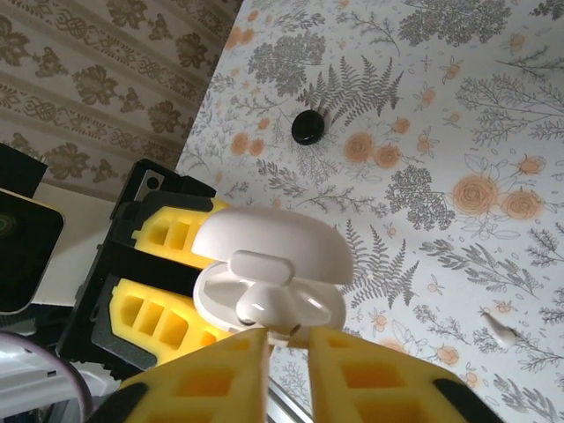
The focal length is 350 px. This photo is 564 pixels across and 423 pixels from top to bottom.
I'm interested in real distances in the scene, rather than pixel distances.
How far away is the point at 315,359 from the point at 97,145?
667mm

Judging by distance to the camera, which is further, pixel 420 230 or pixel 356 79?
pixel 356 79

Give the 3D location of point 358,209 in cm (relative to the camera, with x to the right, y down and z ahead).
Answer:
(9.0, -0.2, 42.2)

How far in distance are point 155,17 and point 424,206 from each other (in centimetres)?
56.8

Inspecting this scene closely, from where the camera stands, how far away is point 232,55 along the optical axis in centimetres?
62.7

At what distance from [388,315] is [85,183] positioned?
1.877 feet

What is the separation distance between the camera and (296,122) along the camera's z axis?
481 mm

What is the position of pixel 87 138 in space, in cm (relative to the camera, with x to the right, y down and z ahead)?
(-35.1, -12.9, 60.8)

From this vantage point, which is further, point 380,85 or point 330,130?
point 330,130

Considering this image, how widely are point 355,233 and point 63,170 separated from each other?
1.700 ft

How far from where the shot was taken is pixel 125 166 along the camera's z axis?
674mm

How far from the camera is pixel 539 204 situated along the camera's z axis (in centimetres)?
31.4

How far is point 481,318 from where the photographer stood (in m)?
0.321

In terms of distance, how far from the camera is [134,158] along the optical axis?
682 mm

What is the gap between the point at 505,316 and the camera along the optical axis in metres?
0.314

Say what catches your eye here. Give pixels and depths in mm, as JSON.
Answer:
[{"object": "white earbud", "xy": [264, 303], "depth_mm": 93}]

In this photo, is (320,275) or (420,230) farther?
(420,230)

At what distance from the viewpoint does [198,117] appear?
65.3cm
